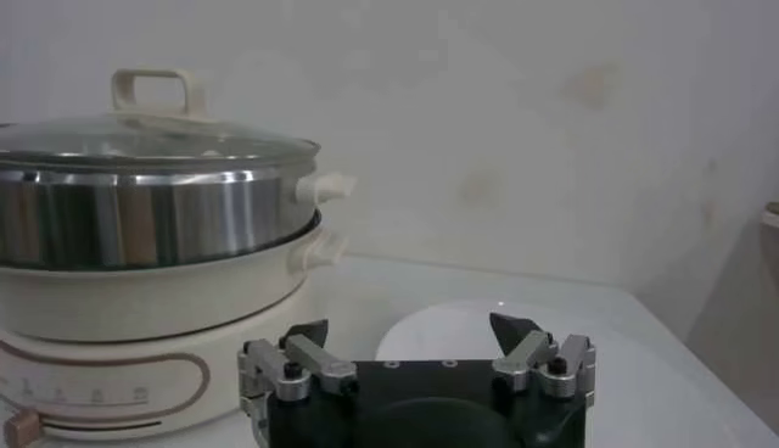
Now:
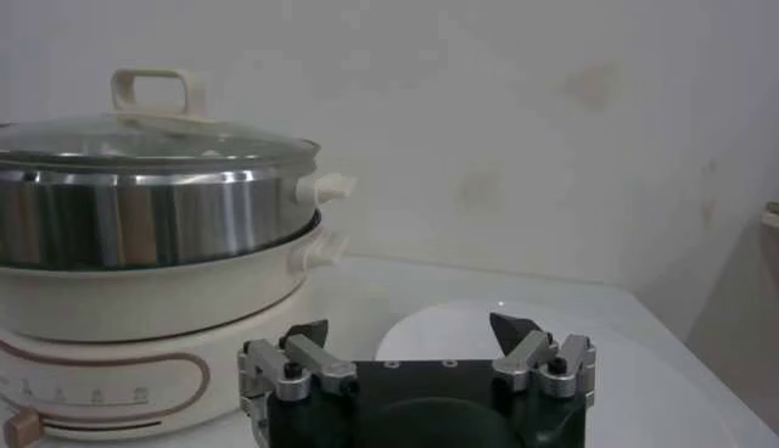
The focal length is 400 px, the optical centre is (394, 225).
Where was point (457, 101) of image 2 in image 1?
[400, 151]
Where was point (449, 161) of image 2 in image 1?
[401, 208]
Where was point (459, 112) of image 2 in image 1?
[404, 161]
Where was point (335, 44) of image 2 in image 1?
[279, 111]
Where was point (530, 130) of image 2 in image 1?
[473, 170]
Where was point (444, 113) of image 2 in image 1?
[390, 163]
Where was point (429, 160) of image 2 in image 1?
[381, 209]
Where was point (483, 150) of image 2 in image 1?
[432, 193]
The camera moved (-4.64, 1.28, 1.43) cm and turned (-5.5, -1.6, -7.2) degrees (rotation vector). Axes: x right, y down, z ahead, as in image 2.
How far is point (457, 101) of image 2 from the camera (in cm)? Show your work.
Same point in image 1: (400, 151)
Lens distortion: small
Corrected for the turn = (400, 151) rotated by (5.5, 1.6, 7.2) degrees = (423, 113)
Parallax in x = 423 - 457 = -34 px
Pixels from centre = 423 - 394 = 29 px
Depth = (focal length × move right - pixels from centre × move ahead) / parallax = (400 × (-4.64) - 29 × 1.43) / (-34) = (-1856 - 41.47) / (-34) = -1897.47 / (-34) = 55.8 cm
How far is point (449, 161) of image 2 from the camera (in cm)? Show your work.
Same point in image 1: (401, 208)
Lens distortion: small
Corrected for the turn = (401, 208) rotated by (5.5, 1.6, 7.2) degrees = (417, 171)
Parallax in x = 417 - 449 = -32 px
Pixels from centre = 417 - 394 = 23 px
Depth = (focal length × move right - pixels from centre × move ahead) / parallax = (400 × (-4.64) - 23 × 1.43) / (-32) = (-1856 - 32.89) / (-32) = -1888.89 / (-32) = 59.0 cm
